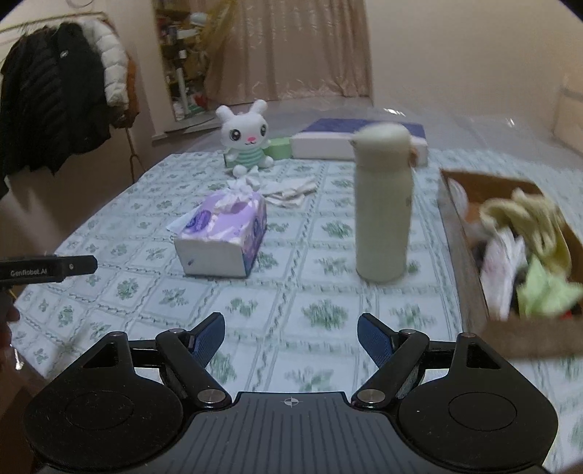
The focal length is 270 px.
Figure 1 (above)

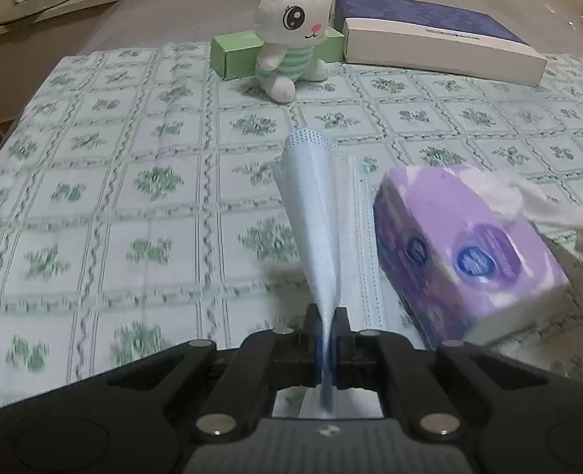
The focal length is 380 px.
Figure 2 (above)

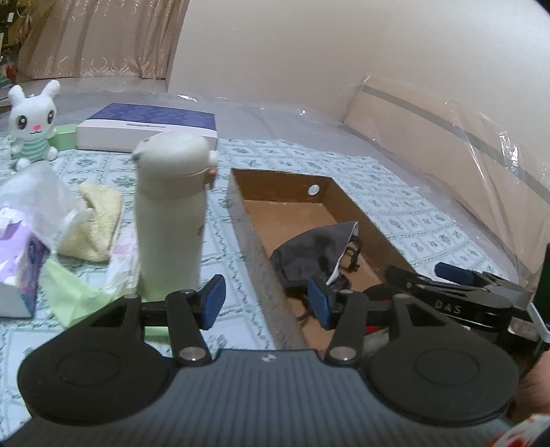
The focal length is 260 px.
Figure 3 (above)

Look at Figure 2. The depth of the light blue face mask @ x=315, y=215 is 165 mm.
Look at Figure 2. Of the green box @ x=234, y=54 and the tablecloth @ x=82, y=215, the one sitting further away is the green box.
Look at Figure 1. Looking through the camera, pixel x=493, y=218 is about 299 mm away.
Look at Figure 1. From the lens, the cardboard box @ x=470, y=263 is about 239 mm away.
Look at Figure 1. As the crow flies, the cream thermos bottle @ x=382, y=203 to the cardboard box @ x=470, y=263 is 114 mm.
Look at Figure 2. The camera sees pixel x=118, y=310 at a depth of 253 mm.
